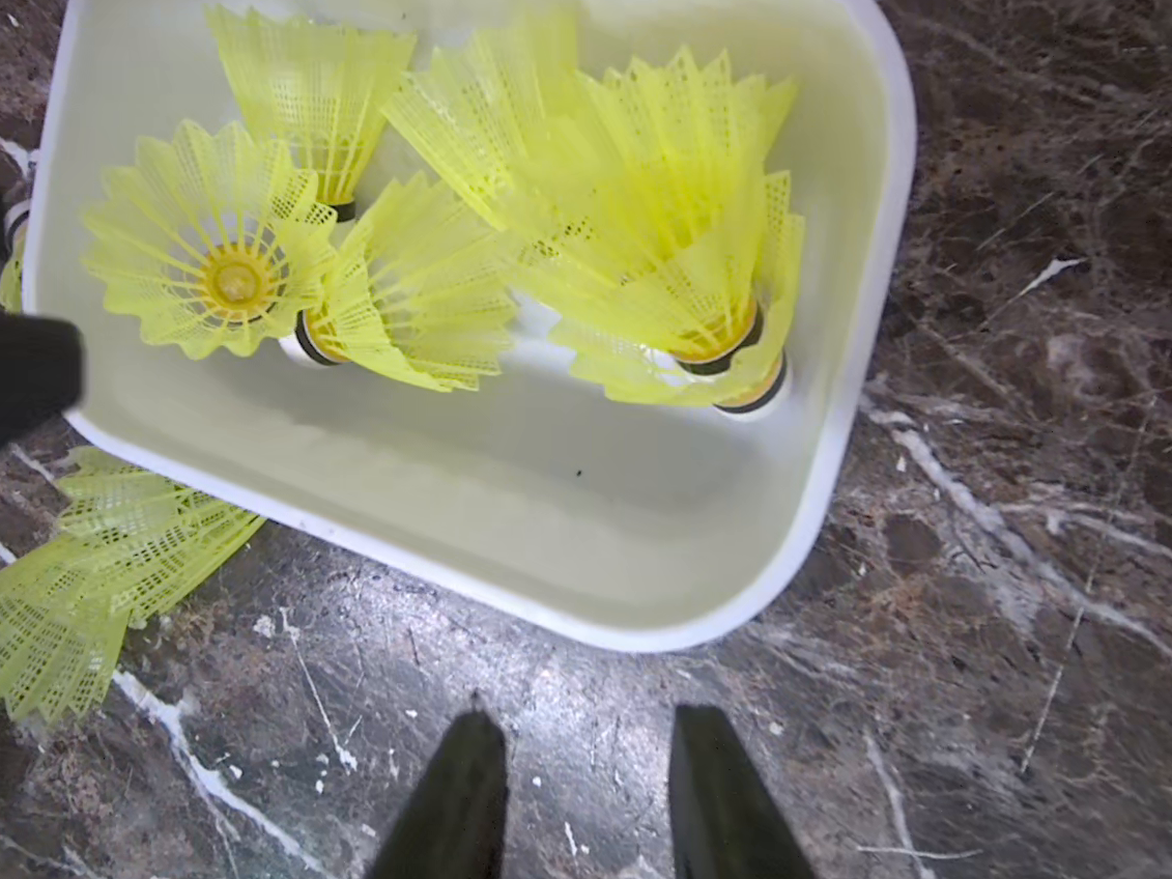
Input: The shuttlecock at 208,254 would linger in the frame longest under a pan in which direction, right or left?
A: left
B: right
Output: A
Input: Suppose the right arm holds the white storage box at 623,521 and the left arm holds the shuttlecock, each across its width. Which arm has its fingers farther apart, right arm or left arm?
A: left arm
B: right arm
Output: B
Input: Could a hand that only just wraps around the shuttlecock manage to wrap around the white storage box at 623,521?
A: yes
B: no
Output: B
Input: Suppose the image is cut in two down the middle and only the left piece is saved. Is the shuttlecock in the saved piece?
A: no
B: yes
Output: B
